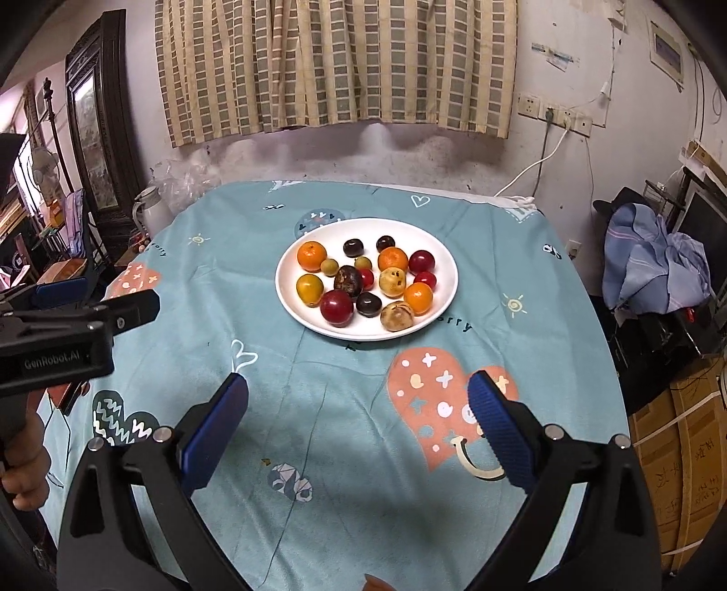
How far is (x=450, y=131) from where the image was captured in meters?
0.88

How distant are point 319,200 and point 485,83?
68.8 cm

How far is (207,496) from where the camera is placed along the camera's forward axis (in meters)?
0.20

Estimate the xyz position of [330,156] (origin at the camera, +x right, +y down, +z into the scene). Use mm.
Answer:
(-124, -581, 1051)

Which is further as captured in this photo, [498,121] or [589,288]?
[589,288]

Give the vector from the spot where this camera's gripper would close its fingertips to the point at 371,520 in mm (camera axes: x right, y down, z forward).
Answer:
(10, 164, 63)

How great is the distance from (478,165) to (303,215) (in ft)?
2.61

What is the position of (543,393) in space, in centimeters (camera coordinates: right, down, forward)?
(21.0, 11.0, 25.5)

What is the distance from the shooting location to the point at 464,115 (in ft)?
2.31

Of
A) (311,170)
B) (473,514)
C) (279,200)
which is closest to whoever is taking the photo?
(473,514)

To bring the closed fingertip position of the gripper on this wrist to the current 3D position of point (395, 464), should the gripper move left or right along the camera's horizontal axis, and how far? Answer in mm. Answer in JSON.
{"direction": "right", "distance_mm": 33}

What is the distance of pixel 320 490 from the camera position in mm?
216

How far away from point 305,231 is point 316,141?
72.4 cm

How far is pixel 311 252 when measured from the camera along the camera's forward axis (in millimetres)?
403

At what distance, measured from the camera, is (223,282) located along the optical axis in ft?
1.38

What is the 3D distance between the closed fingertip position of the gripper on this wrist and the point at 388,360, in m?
0.19

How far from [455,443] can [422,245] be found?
0.30 metres

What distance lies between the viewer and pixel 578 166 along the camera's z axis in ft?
2.59

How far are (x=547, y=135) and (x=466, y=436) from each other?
110.9 cm

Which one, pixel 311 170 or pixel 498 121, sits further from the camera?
pixel 311 170

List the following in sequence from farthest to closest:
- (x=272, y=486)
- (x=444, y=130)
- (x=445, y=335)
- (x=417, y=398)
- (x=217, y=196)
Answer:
(x=444, y=130), (x=217, y=196), (x=445, y=335), (x=417, y=398), (x=272, y=486)

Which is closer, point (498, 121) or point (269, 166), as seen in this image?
point (498, 121)

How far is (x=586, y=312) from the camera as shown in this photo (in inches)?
13.21

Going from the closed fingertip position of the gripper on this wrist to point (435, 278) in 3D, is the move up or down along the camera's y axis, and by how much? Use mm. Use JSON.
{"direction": "up", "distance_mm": 61}

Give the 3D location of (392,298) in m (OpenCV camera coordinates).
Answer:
(0.044, 0.002, 0.379)

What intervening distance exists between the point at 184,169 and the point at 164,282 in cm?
96.6

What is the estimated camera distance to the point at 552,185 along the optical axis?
35.00 inches
